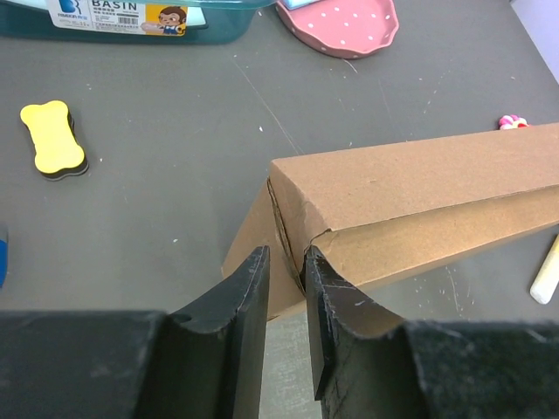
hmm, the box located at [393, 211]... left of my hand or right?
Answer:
My answer: right.
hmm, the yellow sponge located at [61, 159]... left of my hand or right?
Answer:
My answer: left.
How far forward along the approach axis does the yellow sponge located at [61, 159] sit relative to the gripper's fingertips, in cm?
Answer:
Around 14 cm forward.
